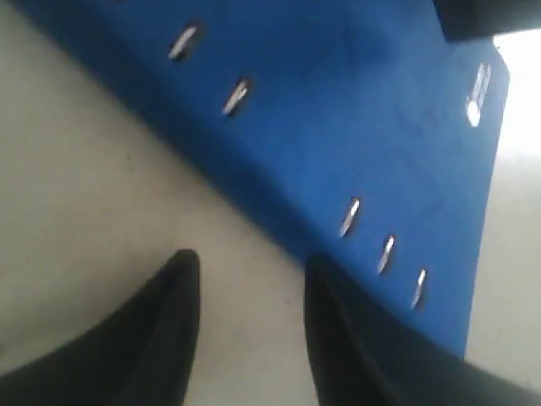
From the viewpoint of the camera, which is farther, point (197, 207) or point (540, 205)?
point (540, 205)

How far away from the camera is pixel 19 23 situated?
11.4 centimetres

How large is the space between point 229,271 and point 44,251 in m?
0.049

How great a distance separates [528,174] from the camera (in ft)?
0.826

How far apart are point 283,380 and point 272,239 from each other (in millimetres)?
42

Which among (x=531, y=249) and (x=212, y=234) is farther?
(x=531, y=249)

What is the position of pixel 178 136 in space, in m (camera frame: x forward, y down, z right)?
(0.129, -0.019, -0.025)

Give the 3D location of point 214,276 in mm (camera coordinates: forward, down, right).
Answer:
(134, 21, -16)

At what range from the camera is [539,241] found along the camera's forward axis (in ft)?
0.810

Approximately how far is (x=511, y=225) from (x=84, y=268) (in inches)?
7.99

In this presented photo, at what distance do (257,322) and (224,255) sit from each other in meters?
0.022

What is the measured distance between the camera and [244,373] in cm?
13.5

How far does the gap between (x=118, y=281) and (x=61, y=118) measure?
4.3cm

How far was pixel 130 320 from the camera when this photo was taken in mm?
84

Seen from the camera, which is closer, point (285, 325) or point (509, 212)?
point (285, 325)

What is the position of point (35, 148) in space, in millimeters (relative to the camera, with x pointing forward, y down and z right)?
(112, -13, -57)

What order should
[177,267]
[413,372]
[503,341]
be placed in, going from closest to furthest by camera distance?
1. [413,372]
2. [177,267]
3. [503,341]

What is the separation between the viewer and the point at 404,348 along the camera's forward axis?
0.076 metres

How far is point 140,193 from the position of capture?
4.93 inches

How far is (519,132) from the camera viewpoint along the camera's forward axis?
0.835 ft

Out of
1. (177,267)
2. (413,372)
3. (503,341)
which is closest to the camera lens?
(413,372)

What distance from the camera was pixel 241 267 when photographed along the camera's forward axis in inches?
5.48

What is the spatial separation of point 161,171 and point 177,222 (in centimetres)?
1.5
